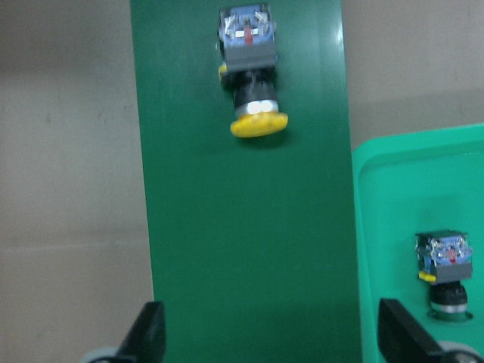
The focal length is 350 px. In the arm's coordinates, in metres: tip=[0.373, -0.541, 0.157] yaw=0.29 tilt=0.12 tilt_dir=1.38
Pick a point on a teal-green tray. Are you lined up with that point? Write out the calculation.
Teal-green tray: at (419, 181)
Where the gripper would land: (254, 266)
Gap right in the image: about 0.160 m
Gap up in the image: about 0.058 m
Image right, in the arm's axes = (cos(yaw), sin(yaw)) = (cos(0.29), sin(0.29)) = (0.958, 0.286)
Image up, in the arm's axes = (-sin(yaw), cos(yaw)) = (-0.286, 0.958)
Move = gap right * image right + gap up * image up = 0.160 * (0.958, 0.286) + 0.058 * (-0.286, 0.958) = (0.137, 0.101) m
Target = tip + move = (0.373, -0.541) + (0.137, 0.101) = (0.510, -0.440) m
Length of the move = sqrt(0.137^2 + 0.101^2) = 0.170 m
Lined up (within 0.02 m)? 0.170 >= 0.02, so no
